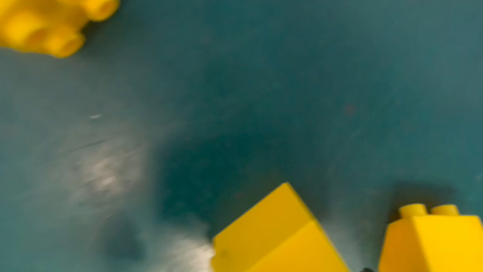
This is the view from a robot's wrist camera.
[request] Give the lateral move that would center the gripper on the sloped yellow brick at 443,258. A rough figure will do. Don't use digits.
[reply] right three inches
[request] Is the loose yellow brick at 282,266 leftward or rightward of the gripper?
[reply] right
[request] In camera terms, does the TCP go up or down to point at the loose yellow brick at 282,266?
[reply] up
